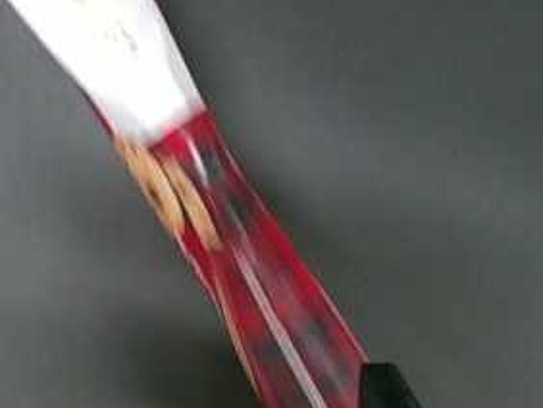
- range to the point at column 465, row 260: 33.0 cm.
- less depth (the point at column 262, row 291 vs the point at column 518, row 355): The point at column 262, row 291.
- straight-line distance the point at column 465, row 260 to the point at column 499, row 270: 1.6 cm.
